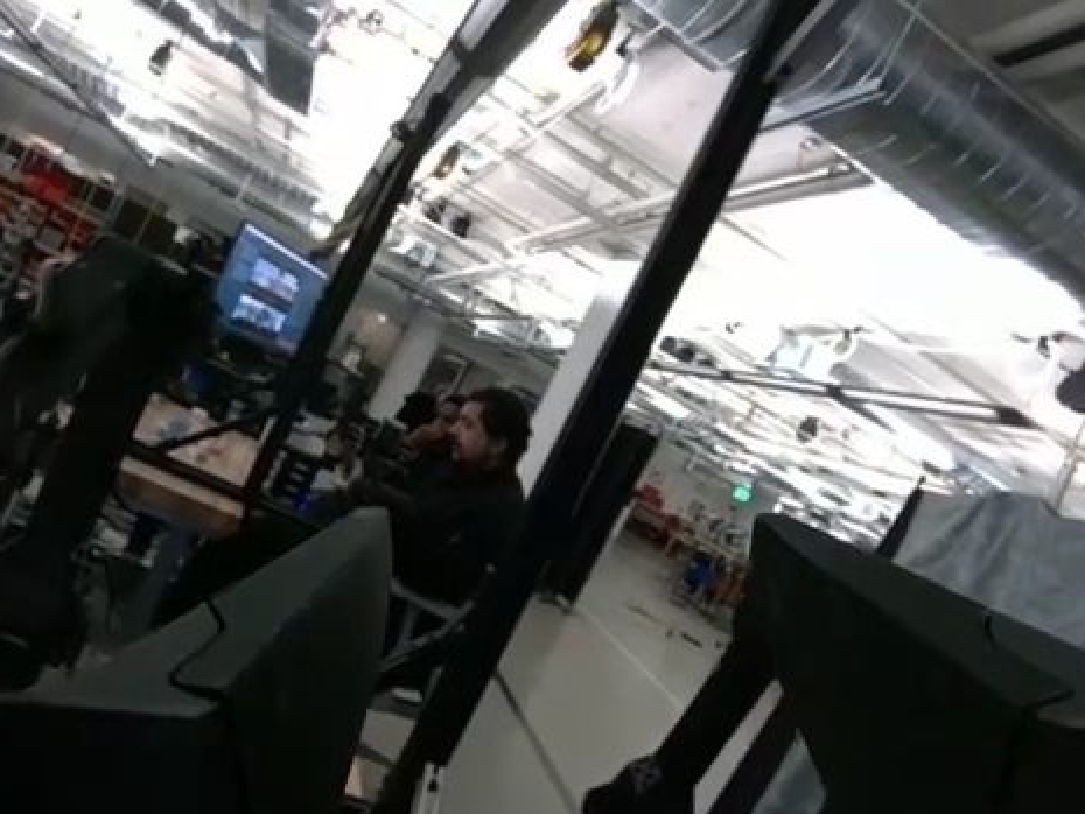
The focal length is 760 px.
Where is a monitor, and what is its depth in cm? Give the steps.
Pixel: (271, 283)
Edge pixels: (248, 336), (286, 249)
Span in the image = √((286 − 248)² + (336 − 249)²) = 95 px
Physical span ≈ 39.1 cm
Distance = focal length × physical span ÷ span in the image = 760 × 39.1 ÷ 95 = 312.8 cm
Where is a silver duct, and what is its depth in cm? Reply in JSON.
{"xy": [950, 138], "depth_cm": 244.9}
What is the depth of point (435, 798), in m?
0.688
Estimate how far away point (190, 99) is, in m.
4.927
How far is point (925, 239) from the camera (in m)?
3.354
